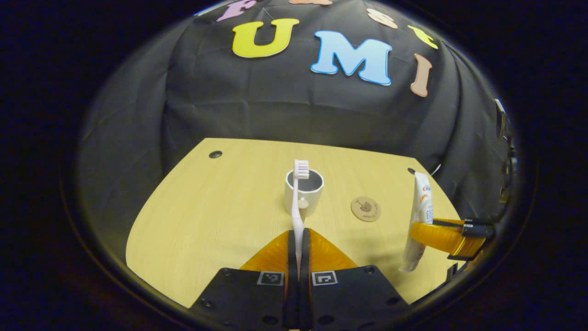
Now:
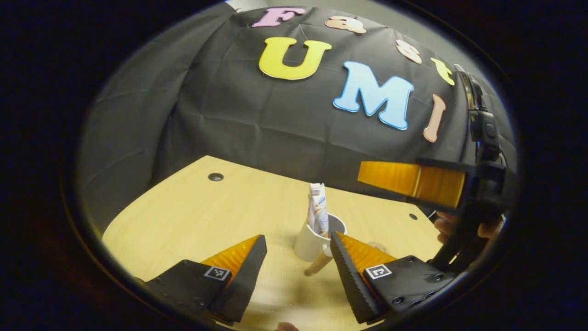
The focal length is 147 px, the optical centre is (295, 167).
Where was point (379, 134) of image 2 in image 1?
[363, 91]
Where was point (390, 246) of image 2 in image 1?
[382, 201]
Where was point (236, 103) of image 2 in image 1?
[220, 86]
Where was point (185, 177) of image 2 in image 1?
[189, 161]
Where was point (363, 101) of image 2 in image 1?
[340, 63]
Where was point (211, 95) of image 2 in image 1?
[196, 85]
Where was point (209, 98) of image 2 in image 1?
[195, 88]
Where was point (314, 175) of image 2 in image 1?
[306, 135]
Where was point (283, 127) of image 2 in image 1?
[267, 98]
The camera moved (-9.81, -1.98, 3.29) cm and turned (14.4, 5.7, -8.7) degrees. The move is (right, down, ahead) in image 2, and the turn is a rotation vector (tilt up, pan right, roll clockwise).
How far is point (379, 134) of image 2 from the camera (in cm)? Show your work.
Same point in image 1: (363, 91)
Lens distortion: too large to triangulate
Depth by eye ≈ 67.1 cm
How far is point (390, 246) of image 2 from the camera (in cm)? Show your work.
Same point in image 1: (382, 201)
Lens distortion: too large to triangulate
Depth by eye ≈ 32.5 cm
